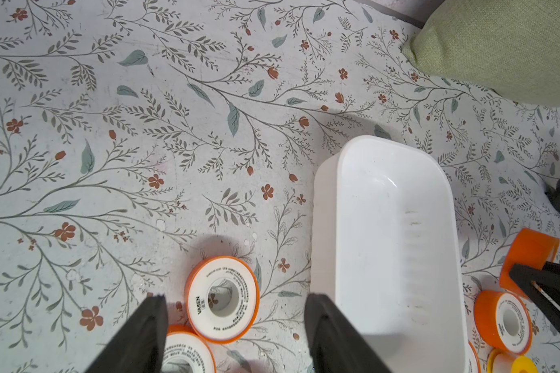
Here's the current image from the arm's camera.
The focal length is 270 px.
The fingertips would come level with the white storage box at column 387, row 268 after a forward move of 17.8cm.
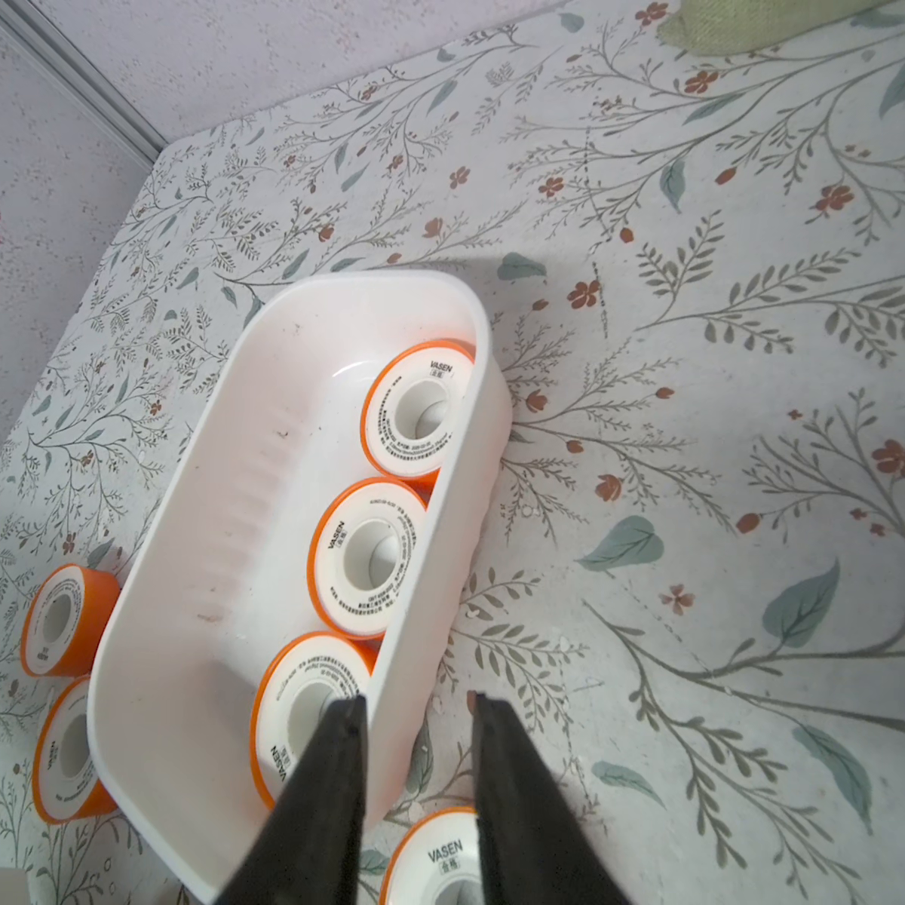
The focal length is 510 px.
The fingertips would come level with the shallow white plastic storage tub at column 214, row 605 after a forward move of 16.2cm.
